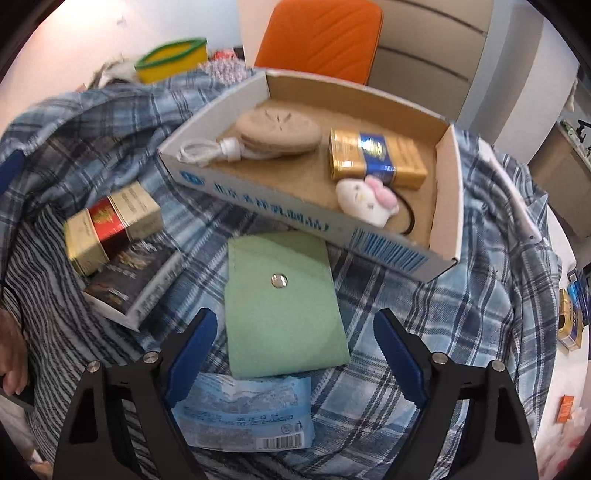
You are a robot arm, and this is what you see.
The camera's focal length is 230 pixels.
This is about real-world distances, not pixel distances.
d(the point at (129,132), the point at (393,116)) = 12.1 inches.
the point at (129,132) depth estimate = 7.3 inches.
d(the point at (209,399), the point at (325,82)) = 12.1 inches.
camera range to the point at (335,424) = 4.1 inches.
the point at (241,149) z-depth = 7.4 inches.
